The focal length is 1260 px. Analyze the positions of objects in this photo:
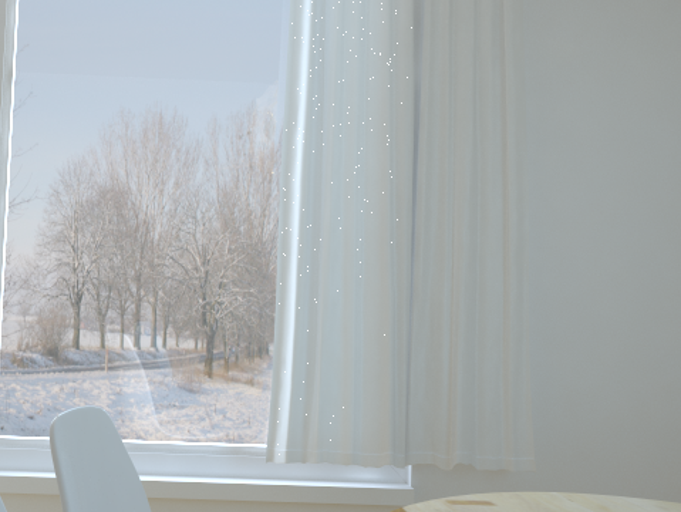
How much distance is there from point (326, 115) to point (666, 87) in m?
1.08

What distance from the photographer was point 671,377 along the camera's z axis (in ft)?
13.1

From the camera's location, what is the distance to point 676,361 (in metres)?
4.00

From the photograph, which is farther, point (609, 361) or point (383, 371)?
point (609, 361)

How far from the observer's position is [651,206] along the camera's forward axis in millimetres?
4002

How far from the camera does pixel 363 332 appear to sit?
3755mm

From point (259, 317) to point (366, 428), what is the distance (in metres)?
0.48

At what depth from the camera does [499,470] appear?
3912 millimetres

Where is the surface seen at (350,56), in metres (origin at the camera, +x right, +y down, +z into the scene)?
(0.03, -0.60, 3.78)

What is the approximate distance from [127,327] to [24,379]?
347 millimetres

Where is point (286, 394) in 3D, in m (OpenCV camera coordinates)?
(-0.16, 0.41, 3.74)

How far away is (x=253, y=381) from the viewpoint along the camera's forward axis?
153 inches

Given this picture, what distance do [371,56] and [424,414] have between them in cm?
108

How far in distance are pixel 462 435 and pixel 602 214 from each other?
82cm

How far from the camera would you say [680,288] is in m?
4.01

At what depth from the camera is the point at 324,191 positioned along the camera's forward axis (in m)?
3.77

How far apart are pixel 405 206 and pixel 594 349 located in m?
0.74

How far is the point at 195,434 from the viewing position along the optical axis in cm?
387

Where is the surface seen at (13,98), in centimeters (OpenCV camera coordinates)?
(-101, -48, 380)
